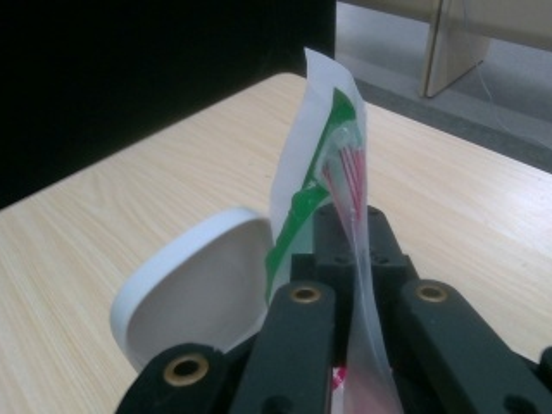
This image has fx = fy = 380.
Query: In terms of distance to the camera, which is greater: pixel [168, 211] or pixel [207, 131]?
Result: Looks like pixel [207, 131].
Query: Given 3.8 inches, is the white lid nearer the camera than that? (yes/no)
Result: No
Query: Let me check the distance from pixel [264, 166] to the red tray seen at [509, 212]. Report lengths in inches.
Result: There isn't a red tray in this view.
